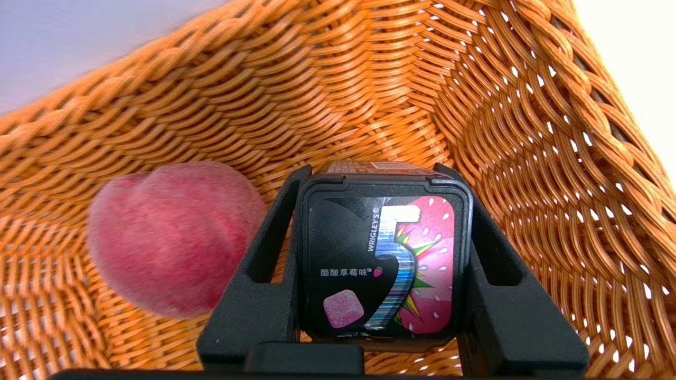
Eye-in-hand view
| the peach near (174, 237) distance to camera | 5.3 inches. |
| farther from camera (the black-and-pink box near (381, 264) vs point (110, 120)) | Point (110, 120). |
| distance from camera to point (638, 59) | 7.7 inches. |
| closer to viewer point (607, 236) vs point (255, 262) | Point (255, 262). |
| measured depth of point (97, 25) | 4.7 inches. |
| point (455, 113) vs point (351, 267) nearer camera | Point (351, 267). |
